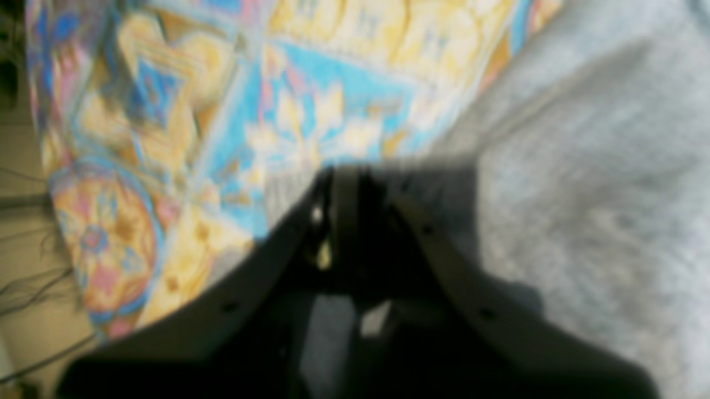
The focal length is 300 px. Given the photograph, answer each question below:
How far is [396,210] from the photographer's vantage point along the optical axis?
0.298 ft

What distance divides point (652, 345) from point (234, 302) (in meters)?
0.13

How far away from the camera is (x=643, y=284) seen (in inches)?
3.76

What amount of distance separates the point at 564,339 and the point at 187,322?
65mm

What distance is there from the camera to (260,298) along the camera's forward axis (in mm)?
60

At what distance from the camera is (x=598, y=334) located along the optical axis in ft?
0.33

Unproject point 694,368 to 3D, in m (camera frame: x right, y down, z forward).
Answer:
(0.107, 0.053, 0.093)

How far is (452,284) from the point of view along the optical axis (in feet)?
0.21

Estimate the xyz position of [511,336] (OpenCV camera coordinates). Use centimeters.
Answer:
(2.6, 2.3, 5.1)

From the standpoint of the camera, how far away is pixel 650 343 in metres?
0.10

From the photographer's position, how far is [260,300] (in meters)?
0.06

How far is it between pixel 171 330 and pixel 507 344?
0.06 metres

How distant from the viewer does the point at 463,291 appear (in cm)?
6.2
